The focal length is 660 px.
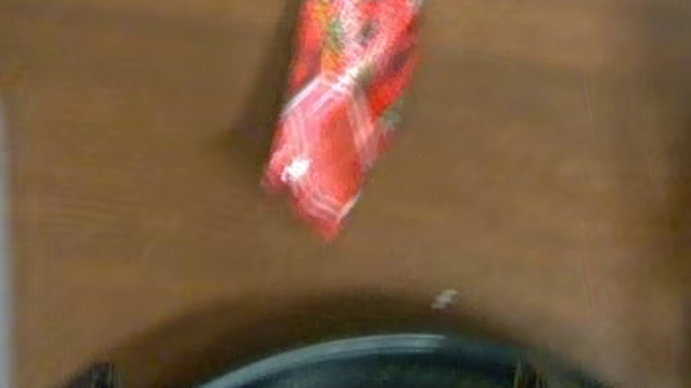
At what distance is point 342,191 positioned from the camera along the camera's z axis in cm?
28.5

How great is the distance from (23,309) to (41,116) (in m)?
0.080

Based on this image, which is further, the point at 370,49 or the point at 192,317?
the point at 370,49

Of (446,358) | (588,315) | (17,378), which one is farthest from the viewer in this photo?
(588,315)

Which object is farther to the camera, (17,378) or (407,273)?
(407,273)

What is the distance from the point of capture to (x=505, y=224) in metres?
0.313

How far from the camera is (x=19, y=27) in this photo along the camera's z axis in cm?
27.8

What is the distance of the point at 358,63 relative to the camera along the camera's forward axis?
297 mm

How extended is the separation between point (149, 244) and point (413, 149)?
127 mm

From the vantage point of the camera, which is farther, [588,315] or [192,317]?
[588,315]

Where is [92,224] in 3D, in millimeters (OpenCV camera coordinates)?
(-104, 12, 267)

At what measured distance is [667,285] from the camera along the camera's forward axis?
12.84 inches

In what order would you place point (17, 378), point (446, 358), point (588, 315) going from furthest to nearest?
point (588, 315) → point (446, 358) → point (17, 378)

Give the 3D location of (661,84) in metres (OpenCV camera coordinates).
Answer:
(0.169, -0.059, 0.355)

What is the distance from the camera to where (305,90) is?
287mm

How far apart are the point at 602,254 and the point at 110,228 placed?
226 mm

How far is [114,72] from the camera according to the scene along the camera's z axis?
284 millimetres

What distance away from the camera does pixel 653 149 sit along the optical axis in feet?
1.128

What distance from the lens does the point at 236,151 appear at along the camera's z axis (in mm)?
289

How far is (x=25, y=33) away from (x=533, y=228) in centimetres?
24.6

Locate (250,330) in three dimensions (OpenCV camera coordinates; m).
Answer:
(-0.039, 0.056, 0.273)

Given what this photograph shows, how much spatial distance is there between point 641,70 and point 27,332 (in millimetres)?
321

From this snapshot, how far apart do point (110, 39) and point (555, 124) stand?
0.217 meters
